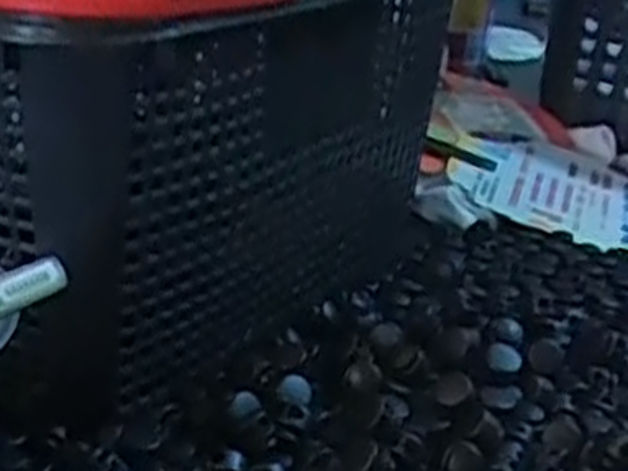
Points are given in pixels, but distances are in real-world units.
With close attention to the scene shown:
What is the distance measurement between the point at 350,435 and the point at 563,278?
0.730ft

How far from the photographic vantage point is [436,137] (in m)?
0.75

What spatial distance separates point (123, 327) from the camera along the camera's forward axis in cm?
41.2

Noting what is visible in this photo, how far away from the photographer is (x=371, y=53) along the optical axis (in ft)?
1.69

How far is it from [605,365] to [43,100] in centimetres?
28.9

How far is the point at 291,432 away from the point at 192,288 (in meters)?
0.08

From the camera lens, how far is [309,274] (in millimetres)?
540

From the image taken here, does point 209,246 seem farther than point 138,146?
Yes

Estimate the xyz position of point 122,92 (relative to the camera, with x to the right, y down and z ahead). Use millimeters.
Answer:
(-66, -49, 364)

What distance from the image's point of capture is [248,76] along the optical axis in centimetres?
41.8

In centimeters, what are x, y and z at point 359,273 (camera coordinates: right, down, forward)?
(2.4, 2.0, 57.0)

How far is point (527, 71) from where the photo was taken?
115.5 cm

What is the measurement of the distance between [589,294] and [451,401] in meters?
0.16

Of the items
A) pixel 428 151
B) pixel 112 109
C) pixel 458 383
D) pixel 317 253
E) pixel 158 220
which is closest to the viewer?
pixel 112 109

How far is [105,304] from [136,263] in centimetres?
2.0

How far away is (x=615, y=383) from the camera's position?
491mm

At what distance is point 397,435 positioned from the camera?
1.328 ft

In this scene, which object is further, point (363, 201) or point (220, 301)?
point (363, 201)

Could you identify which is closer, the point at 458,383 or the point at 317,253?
the point at 458,383

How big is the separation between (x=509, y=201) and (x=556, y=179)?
0.07 m

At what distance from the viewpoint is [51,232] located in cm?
38.5

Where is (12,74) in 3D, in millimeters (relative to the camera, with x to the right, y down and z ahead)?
(-102, -54, 357)

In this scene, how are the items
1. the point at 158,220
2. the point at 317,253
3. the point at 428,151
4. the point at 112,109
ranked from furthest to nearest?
1. the point at 428,151
2. the point at 317,253
3. the point at 158,220
4. the point at 112,109
